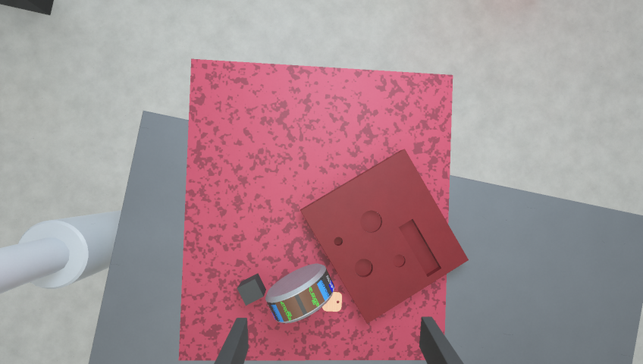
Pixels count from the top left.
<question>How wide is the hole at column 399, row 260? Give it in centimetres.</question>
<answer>1.8</answer>
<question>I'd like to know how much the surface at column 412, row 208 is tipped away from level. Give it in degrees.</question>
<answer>0</answer>
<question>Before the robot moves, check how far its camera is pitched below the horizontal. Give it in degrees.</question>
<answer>86</answer>
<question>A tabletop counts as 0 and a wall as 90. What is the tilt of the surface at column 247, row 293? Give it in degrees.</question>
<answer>0</answer>
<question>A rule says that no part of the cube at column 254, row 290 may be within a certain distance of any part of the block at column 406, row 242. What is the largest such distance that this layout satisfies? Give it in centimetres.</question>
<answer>9.7</answer>
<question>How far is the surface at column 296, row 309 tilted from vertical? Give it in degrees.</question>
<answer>82</answer>
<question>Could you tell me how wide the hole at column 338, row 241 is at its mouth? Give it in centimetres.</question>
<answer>1.2</answer>
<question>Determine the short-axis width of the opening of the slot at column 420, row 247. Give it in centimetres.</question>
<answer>2.3</answer>
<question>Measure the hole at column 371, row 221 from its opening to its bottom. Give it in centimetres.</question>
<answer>0.5</answer>
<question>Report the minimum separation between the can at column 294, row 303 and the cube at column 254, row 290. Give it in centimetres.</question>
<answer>0.9</answer>
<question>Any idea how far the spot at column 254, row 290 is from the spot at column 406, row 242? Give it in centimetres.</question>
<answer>21.8</answer>
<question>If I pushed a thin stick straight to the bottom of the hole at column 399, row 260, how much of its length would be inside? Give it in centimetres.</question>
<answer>0.4</answer>
